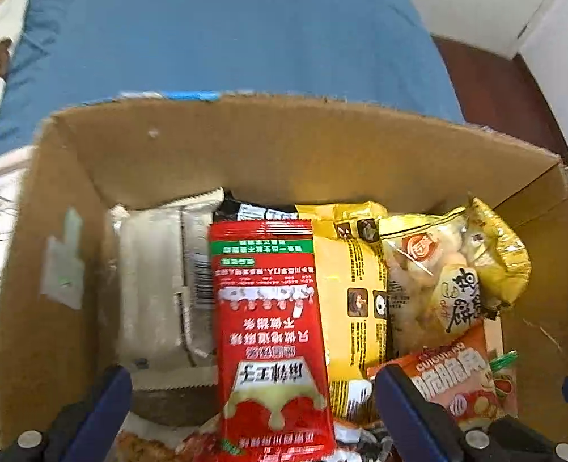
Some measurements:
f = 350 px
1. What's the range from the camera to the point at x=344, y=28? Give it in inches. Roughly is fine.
30 inches or so.
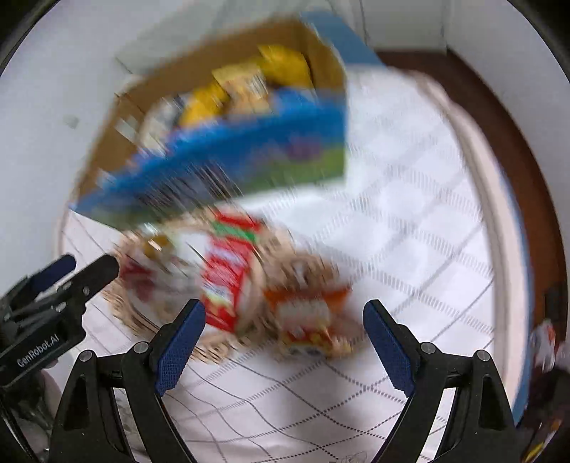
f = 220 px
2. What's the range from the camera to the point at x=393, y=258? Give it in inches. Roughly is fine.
8 inches or so.
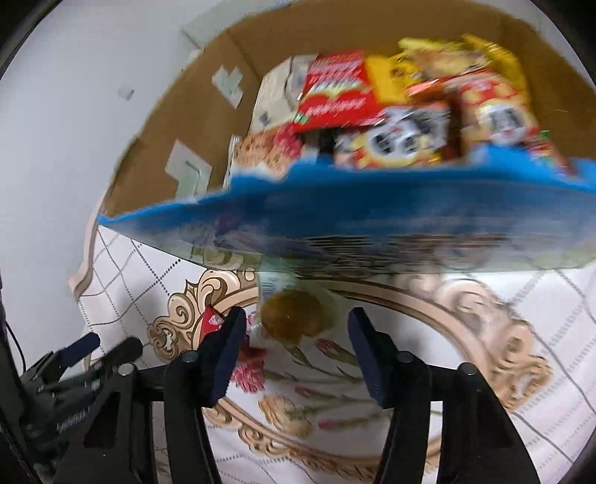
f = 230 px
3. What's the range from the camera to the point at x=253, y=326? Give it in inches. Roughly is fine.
7 inches or so.
